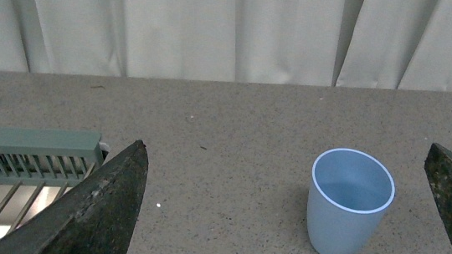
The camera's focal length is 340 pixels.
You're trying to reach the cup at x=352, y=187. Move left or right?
Right
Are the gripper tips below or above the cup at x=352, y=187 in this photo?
Above
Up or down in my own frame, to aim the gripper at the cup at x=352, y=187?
Down
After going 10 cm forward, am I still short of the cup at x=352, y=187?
Yes
